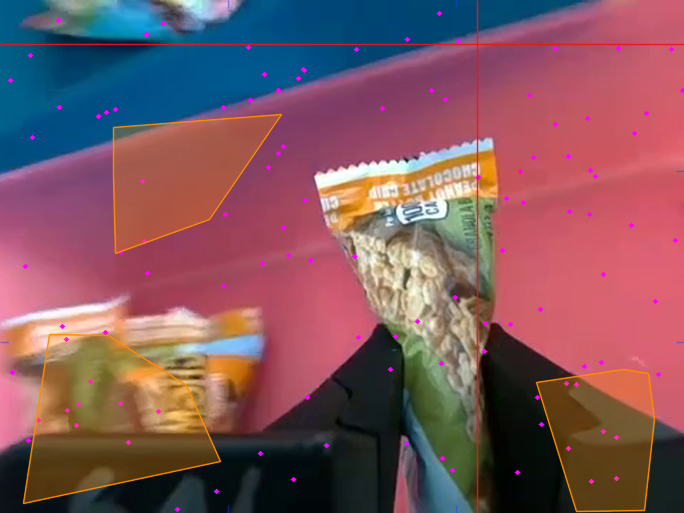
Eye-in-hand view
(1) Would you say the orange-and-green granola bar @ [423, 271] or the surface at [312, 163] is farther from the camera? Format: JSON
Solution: {"answer": "surface at [312, 163]"}
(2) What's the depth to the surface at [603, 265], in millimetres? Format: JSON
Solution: {"answer_mm": 143}
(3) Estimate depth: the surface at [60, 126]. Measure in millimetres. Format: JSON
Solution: {"answer_mm": 134}
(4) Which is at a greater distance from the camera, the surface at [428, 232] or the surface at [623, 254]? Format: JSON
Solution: {"answer": "surface at [623, 254]"}
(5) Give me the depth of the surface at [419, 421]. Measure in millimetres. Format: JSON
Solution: {"answer_mm": 82}
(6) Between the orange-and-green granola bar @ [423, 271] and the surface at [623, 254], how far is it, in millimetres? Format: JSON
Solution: {"answer_mm": 94}
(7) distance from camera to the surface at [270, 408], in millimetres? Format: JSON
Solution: {"answer_mm": 157}
